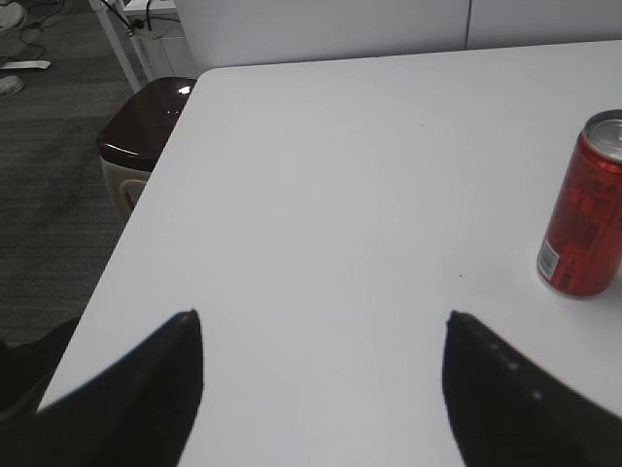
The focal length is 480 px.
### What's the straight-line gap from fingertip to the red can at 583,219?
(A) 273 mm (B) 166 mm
(A) 273 mm

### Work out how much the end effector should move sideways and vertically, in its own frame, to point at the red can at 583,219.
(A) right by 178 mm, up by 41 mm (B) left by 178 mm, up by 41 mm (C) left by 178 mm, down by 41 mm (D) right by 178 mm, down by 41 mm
(D) right by 178 mm, down by 41 mm

